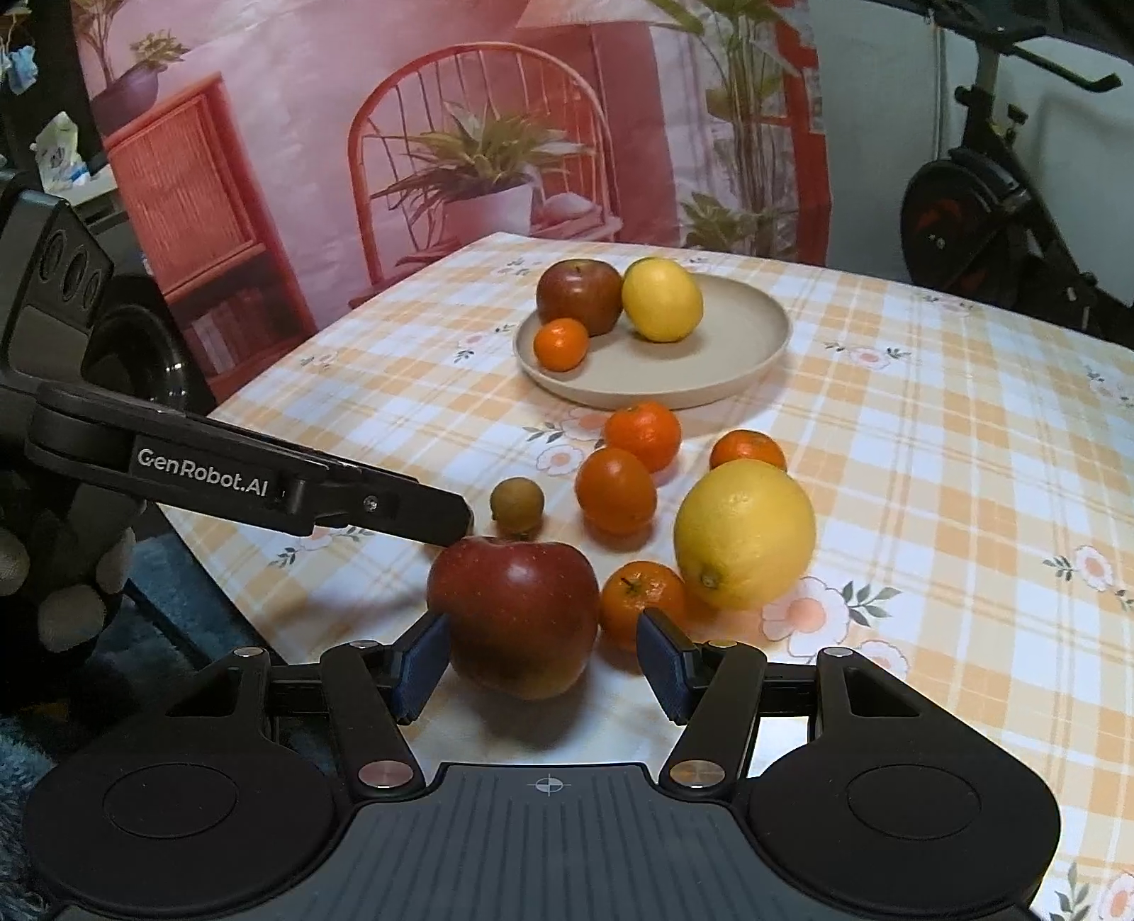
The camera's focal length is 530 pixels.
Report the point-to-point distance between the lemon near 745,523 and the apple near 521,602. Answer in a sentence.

The estimated distance from the apple near 521,602 to the lemon near 745,523 is 8.9 centimeters.

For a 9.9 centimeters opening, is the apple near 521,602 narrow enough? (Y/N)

Y

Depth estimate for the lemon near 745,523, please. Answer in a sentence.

Seen from the camera, the lemon near 745,523 lies at a depth of 17.4 centimeters.

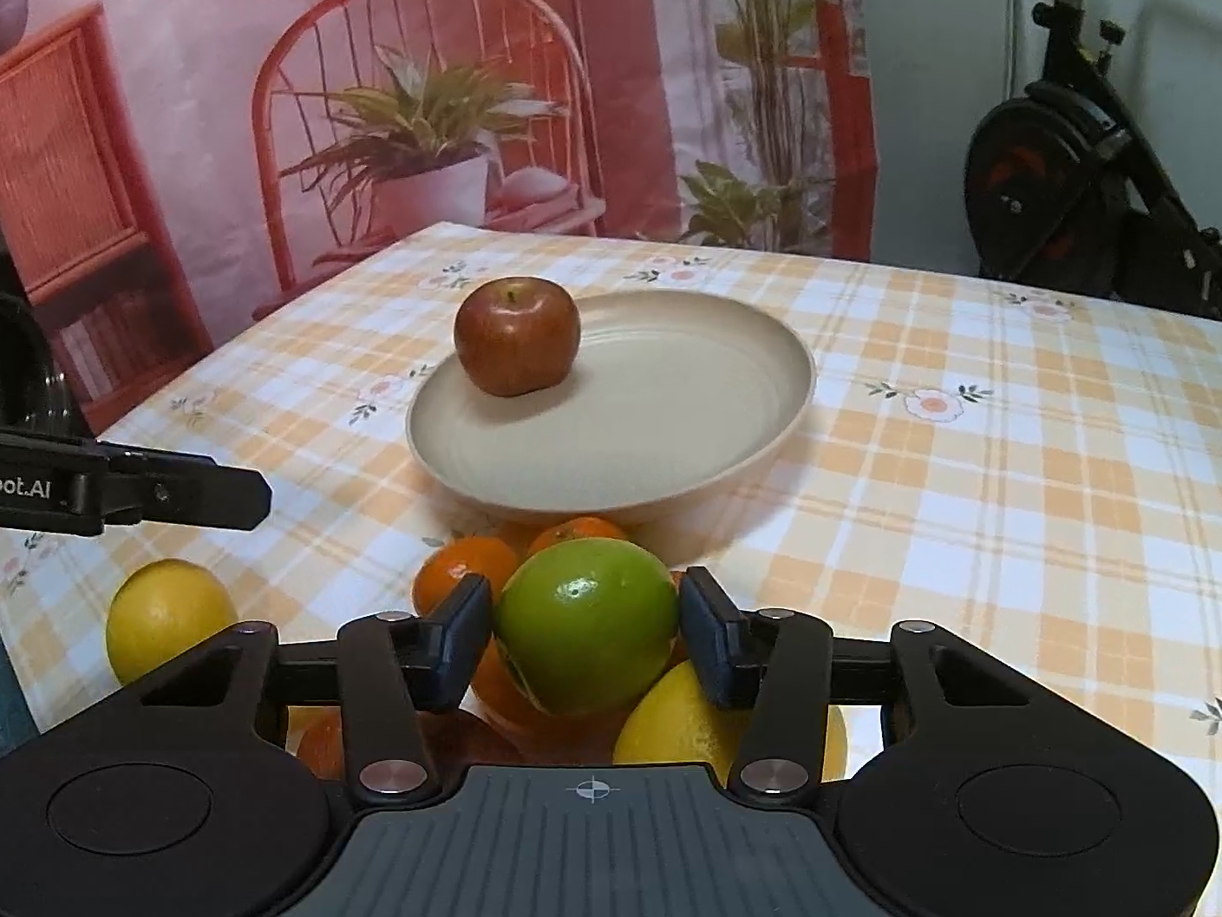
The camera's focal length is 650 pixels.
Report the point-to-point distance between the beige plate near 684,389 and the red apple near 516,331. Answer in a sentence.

The estimated distance from the red apple near 516,331 to the beige plate near 684,389 is 8.9 centimeters.

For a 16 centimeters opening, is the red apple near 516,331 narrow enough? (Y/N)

Y

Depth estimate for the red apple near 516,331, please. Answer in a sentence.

Seen from the camera, the red apple near 516,331 lies at a depth of 31.8 centimeters.

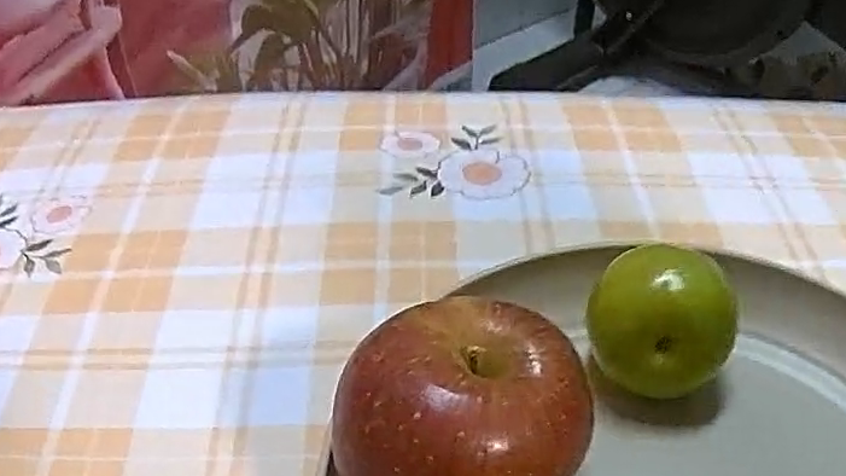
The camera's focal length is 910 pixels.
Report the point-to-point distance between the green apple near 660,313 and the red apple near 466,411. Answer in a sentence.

The estimated distance from the red apple near 466,411 to the green apple near 660,313 is 7.7 centimeters.

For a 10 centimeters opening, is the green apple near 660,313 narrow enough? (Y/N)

Y

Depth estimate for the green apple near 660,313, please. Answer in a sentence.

Seen from the camera, the green apple near 660,313 lies at a depth of 25.3 centimeters.

